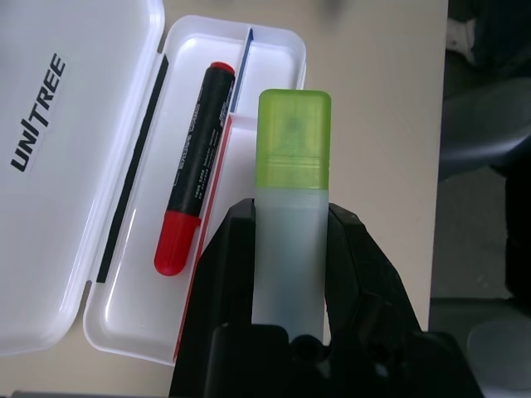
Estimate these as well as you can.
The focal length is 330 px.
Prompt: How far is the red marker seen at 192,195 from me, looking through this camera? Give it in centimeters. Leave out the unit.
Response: 17.0

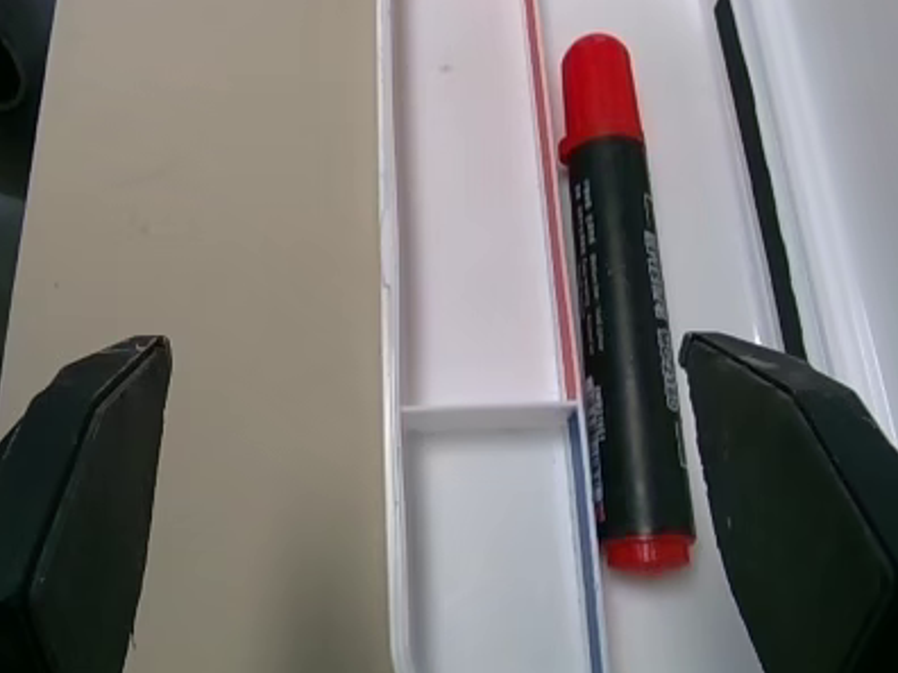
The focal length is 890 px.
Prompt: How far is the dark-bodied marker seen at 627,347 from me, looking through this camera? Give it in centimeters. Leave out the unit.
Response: 17.5

